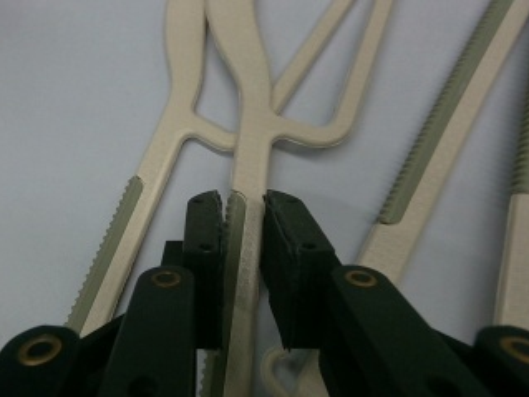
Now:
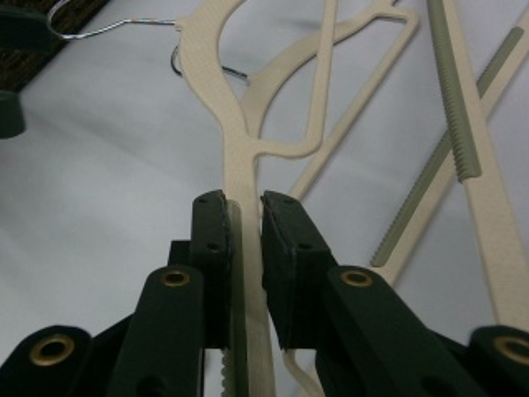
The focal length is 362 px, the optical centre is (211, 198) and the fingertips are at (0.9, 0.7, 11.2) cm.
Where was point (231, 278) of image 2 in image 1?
[223, 278]
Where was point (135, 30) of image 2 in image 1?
out of view
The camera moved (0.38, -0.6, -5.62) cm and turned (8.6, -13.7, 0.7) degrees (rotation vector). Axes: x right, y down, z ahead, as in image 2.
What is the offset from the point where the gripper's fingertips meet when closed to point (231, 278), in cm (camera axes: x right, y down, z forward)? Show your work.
In image 1: (223, 278)
Lens distortion: small
Without the rotation = (223, 278) rotated by (-8.6, 13.7, -0.7) degrees = (316, 341)
Parallax in x = 316 - 231 = 85 px
Pixels from centre = 316 - 211 = 105 px
Depth = (focal length × move right - pixels from centre × move ahead) / parallax = (362 × 0.38 - 105 × (-5.62)) / 85 = (137.56 - (-590.1)) / 85 = 727.66 / 85 = 8.6 cm
Right of the camera = (x - centre x) × depth / focal length = (231 - 211) × 8.6 / 362 = 0.5 cm
Down from the camera = (y - centre y) × depth / focal length = (278 - 198) × 8.6 / 362 = 1.9 cm
Offset = (right, down, depth) - fingertips = (0.5, 1.9, 8.6) - (0.9, 0.7, 11.2) = (-0.4, 1.2, -2.6) cm
Would closing now pinch that exact spot? maybe
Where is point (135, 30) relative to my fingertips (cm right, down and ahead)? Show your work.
In image 1: out of view, so can't triangulate
Estimated depth ≈ 30.9 cm
Right of the camera = (x - centre x) × depth / focal length = (135 - 211) × 30.9 / 362 = -6.5 cm
Down from the camera = (y - centre y) × depth / focal length = (30 - 198) × 30.9 / 362 = -14.3 cm
Offset = (right, down, depth) - fingertips = (-6.5, -14.3, 30.9) - (0.9, 0.7, 11.2) = (-7.4, -15.0, 19.7) cm
Would closing now pinch that exact spot? no
